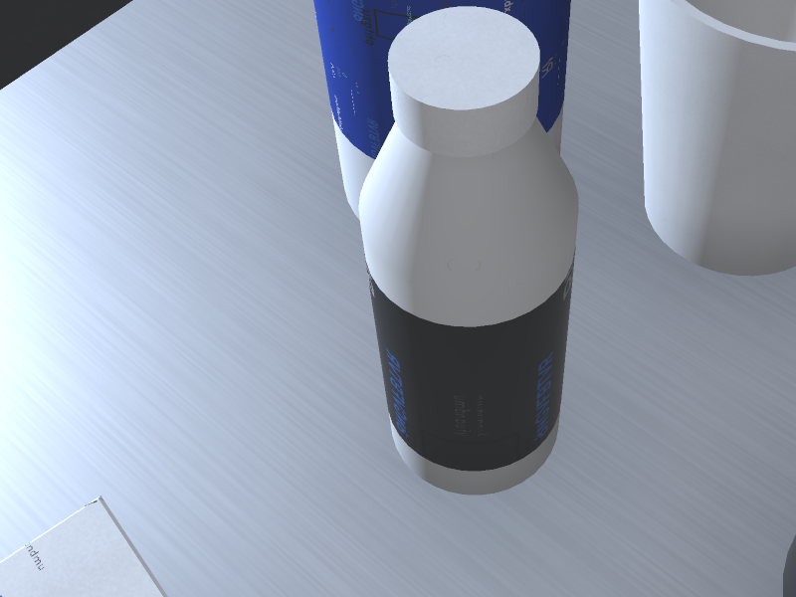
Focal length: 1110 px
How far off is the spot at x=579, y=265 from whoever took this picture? About 14.4 inches.
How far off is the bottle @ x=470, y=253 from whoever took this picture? About 9.3 inches.
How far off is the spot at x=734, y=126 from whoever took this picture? About 11.7 inches.
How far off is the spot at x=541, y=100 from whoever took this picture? About 13.1 inches.
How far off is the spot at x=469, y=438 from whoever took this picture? About 11.5 inches.
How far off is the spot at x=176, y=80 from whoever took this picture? About 17.0 inches.
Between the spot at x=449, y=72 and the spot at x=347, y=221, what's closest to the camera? The spot at x=449, y=72.
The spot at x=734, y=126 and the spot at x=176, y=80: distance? About 8.8 inches.
